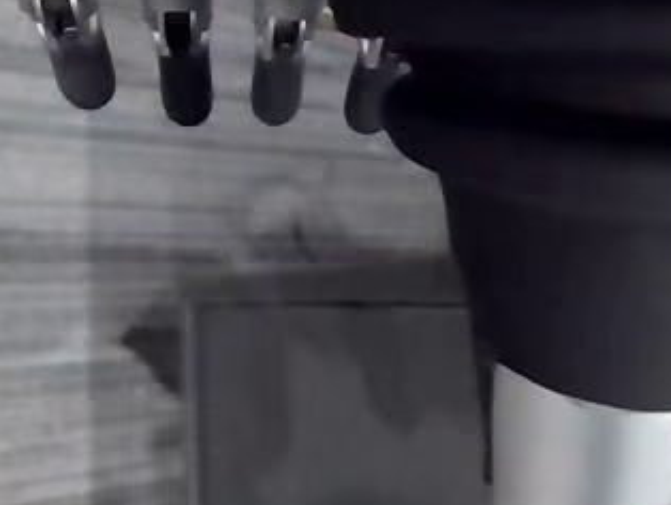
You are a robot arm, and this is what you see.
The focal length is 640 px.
The surface at (28, 266) is more remote from the camera than the surface at (607, 422) by 478 millimetres.
The vector from the surface at (661, 437) to the surface at (28, 266) has a length of 571 millimetres.
Between the surface at (116, 150) and the surface at (571, 409), the lens is nearest to the surface at (571, 409).
From where the picture was taken, the surface at (661, 437) is about 74 millimetres away.
Seen from the camera, the surface at (484, 133) lies at a depth of 65 millimetres.
Along the camera's viewing axis, the surface at (646, 495) is 77 millimetres out.
